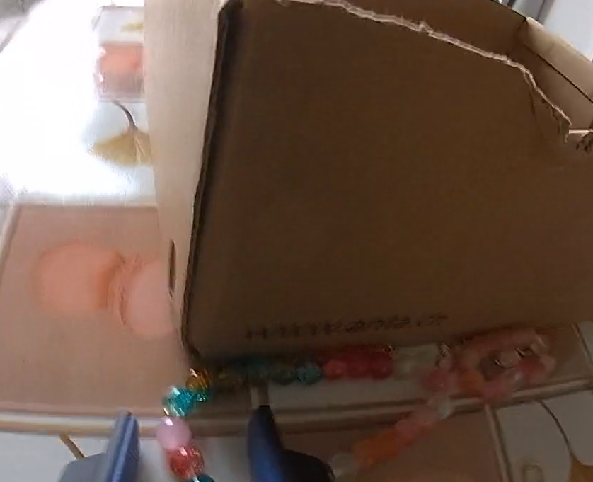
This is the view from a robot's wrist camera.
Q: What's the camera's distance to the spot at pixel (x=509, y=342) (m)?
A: 0.178
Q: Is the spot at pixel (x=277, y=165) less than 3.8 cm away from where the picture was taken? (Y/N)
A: N
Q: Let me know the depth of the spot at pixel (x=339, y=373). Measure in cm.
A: 14.3
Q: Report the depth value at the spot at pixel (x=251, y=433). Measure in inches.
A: 4.3
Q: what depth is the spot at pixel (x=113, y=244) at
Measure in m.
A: 0.157
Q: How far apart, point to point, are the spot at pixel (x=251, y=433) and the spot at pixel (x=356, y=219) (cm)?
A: 6.3
